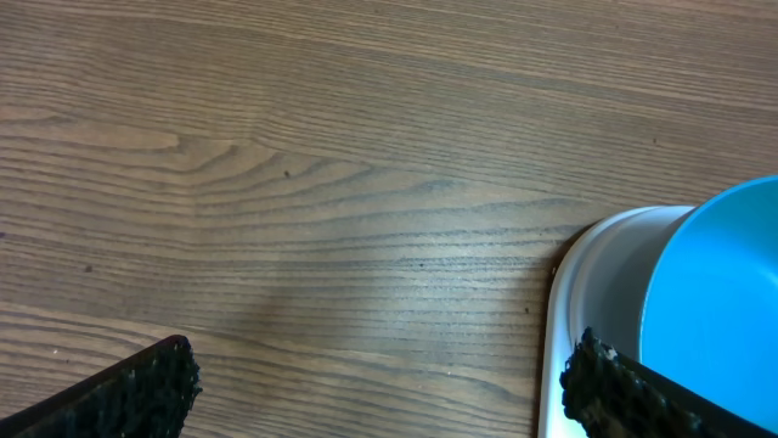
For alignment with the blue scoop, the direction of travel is right.
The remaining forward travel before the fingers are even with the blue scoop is 9.5 cm.
